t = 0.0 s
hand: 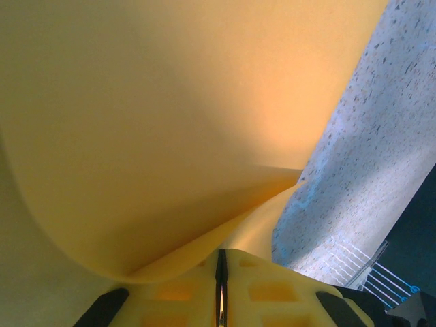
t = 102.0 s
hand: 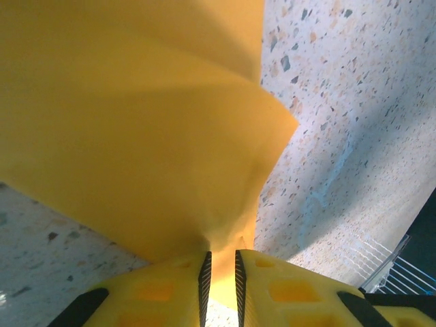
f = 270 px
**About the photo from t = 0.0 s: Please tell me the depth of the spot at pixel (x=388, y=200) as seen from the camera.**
Close to 297 millimetres.

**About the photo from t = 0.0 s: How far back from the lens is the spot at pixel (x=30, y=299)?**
The camera is 53 millimetres from the spot at pixel (x=30, y=299).

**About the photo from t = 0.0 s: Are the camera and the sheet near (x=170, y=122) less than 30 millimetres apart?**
No

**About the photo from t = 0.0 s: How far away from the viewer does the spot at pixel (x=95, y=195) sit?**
51 millimetres, roughly.

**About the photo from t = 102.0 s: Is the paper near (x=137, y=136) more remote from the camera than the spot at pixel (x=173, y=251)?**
No

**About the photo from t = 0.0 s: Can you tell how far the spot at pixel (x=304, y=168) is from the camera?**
Its depth is about 107 millimetres.

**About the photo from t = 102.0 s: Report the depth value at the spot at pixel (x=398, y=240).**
The camera is 483 millimetres from the spot at pixel (x=398, y=240).

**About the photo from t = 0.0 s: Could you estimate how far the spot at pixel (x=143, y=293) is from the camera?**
About 62 millimetres.

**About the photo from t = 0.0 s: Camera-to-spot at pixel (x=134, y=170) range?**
The spot at pixel (x=134, y=170) sits about 55 millimetres away.

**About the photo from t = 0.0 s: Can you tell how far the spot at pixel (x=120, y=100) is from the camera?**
Maybe 45 millimetres.

